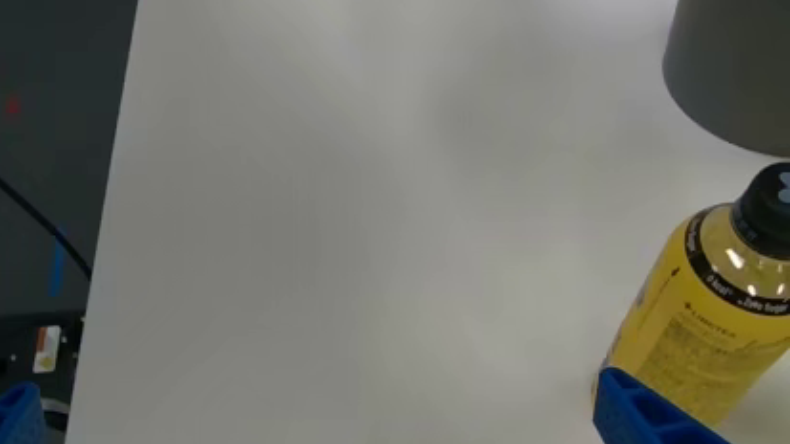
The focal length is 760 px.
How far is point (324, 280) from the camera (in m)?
0.501
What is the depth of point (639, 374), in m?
0.363
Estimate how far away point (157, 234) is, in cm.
52.6
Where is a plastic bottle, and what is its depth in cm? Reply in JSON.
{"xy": [718, 303], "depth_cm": 29.8}
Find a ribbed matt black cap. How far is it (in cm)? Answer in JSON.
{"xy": [762, 215], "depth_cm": 27.5}
